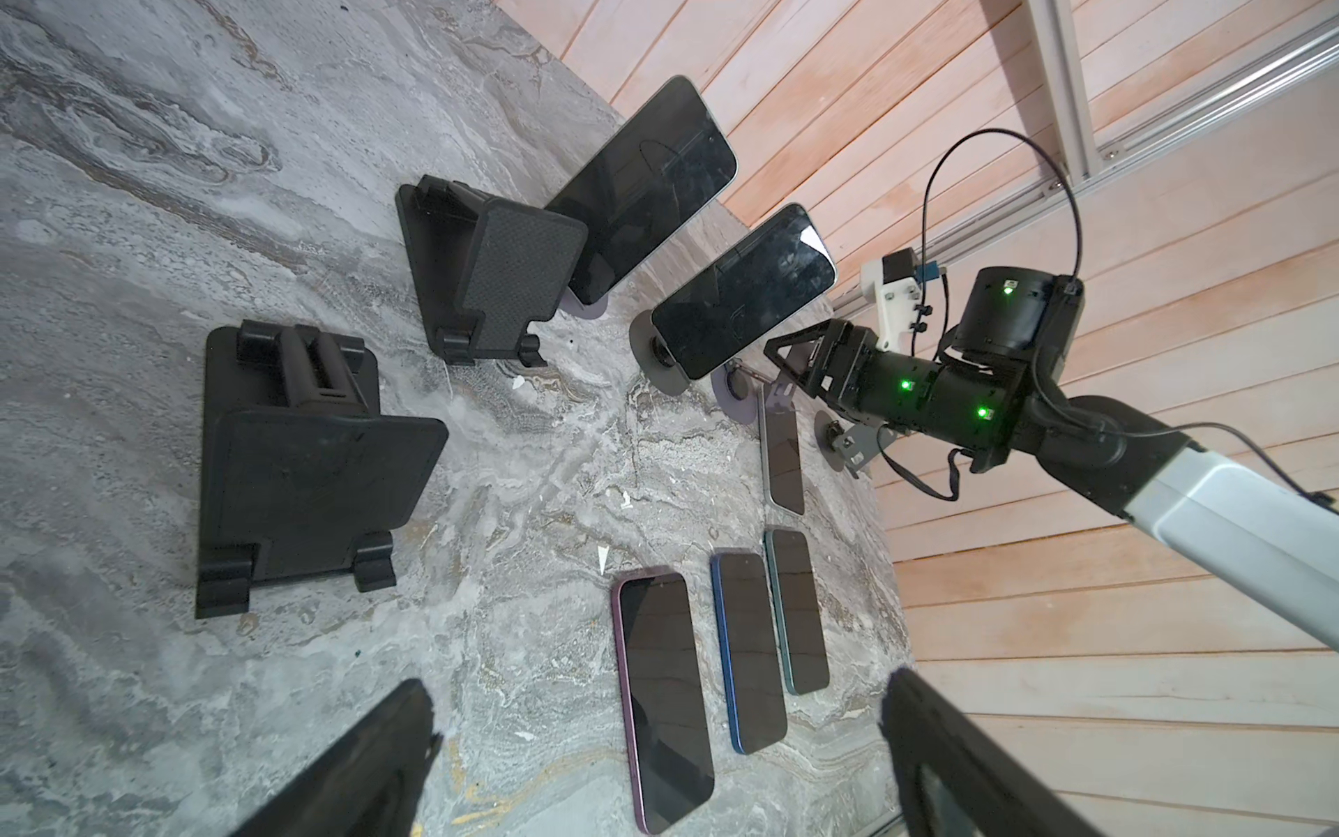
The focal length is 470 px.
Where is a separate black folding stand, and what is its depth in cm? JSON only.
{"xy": [314, 469], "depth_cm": 16.8}
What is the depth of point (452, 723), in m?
0.24
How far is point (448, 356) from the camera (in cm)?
28.5
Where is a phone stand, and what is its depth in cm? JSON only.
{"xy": [495, 251], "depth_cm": 25.9}
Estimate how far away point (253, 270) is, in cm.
24.4
